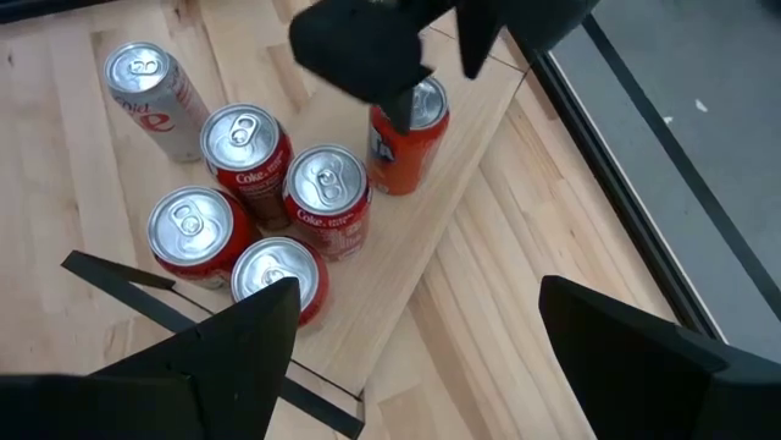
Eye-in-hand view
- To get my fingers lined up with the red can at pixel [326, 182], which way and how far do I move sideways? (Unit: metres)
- left 0.054 metres
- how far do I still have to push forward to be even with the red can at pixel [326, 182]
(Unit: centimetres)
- roughly 17.4 centimetres
